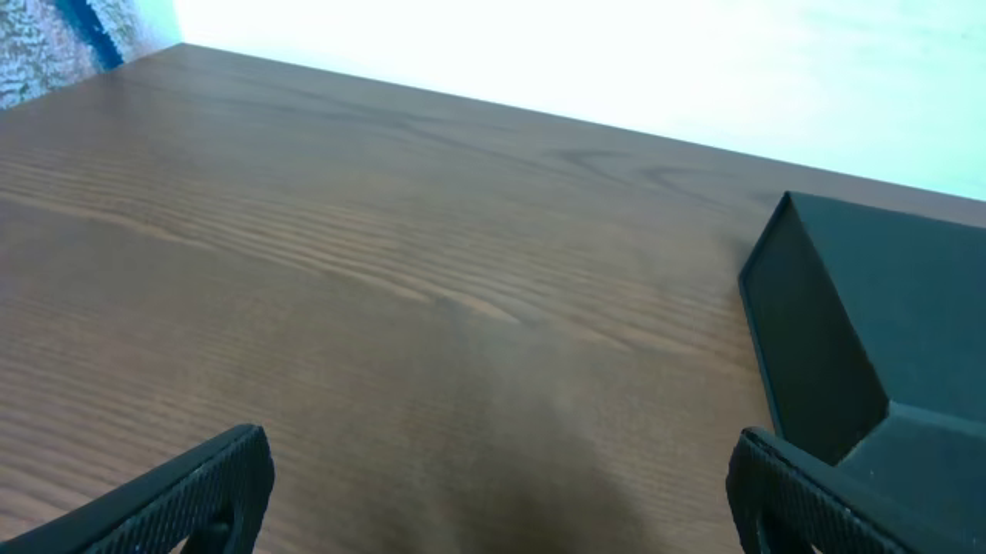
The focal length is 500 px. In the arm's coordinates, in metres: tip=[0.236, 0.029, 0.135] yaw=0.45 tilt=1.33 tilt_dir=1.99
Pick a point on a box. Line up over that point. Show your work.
Box: at (886, 331)
Spot straight below the gripper: below the image
Gap right in the image ≈ 0.195 m
Gap up in the image ≈ 0.114 m
Image right, in the arm's axes = (cos(yaw), sin(yaw)) = (cos(0.45), sin(0.45)) = (0.900, 0.435)
Image up, in the arm's axes = (-sin(yaw), cos(yaw)) = (-0.435, 0.900)
Move = gap right × image right + gap up × image up = 0.195 × (0.900, 0.435) + 0.114 × (-0.435, 0.900) = (0.126, 0.187) m
Target = tip + move = (0.236, 0.029) + (0.126, 0.187) = (0.362, 0.216) m
Length of the move = √(0.126² + 0.187²) = 0.225 m
Lined up before moving (within 0.02 m)? 0.225 ≥ 0.02, so no
